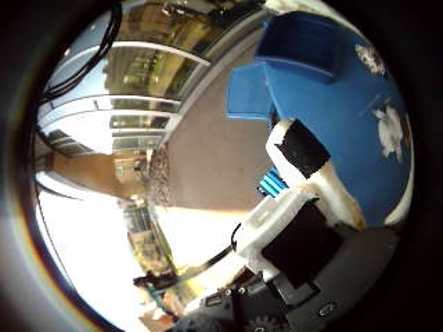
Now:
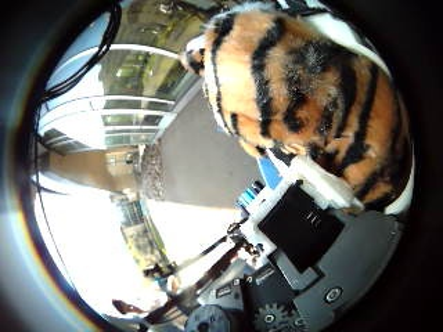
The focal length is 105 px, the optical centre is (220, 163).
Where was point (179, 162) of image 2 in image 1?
[186, 164]
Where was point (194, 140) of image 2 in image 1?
[202, 139]
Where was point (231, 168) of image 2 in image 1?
[243, 164]
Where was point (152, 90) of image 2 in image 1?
[160, 90]
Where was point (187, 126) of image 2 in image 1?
[194, 126]
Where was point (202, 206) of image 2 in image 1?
[211, 210]
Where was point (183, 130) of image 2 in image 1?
[190, 131]
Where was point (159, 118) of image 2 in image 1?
[166, 120]
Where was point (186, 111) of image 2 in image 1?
[192, 111]
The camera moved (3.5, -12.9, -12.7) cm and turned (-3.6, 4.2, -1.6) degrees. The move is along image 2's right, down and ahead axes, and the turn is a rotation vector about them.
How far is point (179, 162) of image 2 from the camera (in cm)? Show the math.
In image 1: (186, 164)
Lens distortion: small
Corrected for the turn = (186, 164) rotated by (3.6, -4.2, 1.6) degrees = (177, 156)
Parallax in y = 156 − 162 = -6 px, too small to triangulate
Depth ≈ 258.7 cm
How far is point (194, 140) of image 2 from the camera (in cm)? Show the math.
In image 1: (202, 139)
Lens distortion: small
Corrected for the turn = (202, 139) rotated by (3.6, -4.2, 1.6) degrees = (194, 131)
Parallax in y = 131 − 140 = -9 px, too small to triangulate
Depth ≈ 200.7 cm
